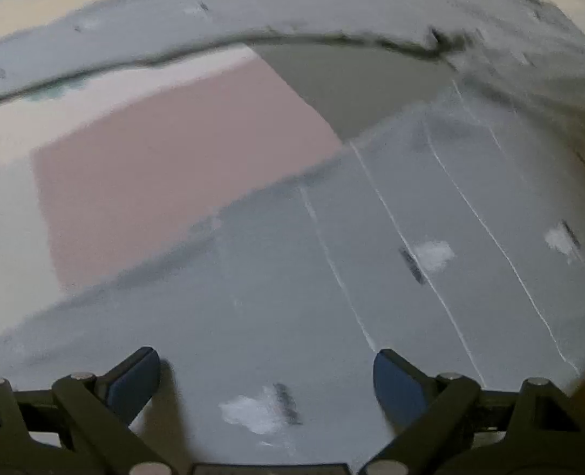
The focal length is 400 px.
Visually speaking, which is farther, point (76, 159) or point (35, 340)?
point (76, 159)

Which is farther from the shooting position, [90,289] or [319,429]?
[90,289]

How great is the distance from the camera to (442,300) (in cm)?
17.8

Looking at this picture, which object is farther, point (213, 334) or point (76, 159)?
point (76, 159)

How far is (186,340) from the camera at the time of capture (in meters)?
0.16

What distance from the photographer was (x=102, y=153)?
8.68 inches

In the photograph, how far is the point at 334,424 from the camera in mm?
148

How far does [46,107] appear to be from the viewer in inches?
9.68

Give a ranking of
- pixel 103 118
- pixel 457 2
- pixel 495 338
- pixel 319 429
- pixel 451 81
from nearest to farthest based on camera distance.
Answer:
pixel 319 429 < pixel 495 338 < pixel 103 118 < pixel 451 81 < pixel 457 2

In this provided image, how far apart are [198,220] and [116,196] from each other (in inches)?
2.05

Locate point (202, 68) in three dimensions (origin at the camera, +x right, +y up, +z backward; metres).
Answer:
(-0.063, 0.121, -0.265)

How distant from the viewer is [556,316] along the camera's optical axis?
17.6cm

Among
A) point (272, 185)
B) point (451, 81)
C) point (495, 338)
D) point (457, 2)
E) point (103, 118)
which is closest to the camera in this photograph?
point (495, 338)

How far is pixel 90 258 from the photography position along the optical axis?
7.16 inches

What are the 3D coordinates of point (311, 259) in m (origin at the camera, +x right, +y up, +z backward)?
(0.009, -0.010, -0.185)

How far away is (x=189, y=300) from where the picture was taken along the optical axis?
0.566 feet

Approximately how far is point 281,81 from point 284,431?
8.44 inches

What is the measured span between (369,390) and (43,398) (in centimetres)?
12.3

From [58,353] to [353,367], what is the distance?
0.434 ft

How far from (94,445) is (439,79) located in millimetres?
300

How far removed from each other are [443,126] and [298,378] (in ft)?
0.59

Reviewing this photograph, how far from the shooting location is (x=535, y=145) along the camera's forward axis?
0.791ft

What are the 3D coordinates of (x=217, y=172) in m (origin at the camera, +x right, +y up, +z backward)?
(-0.040, 0.035, -0.212)
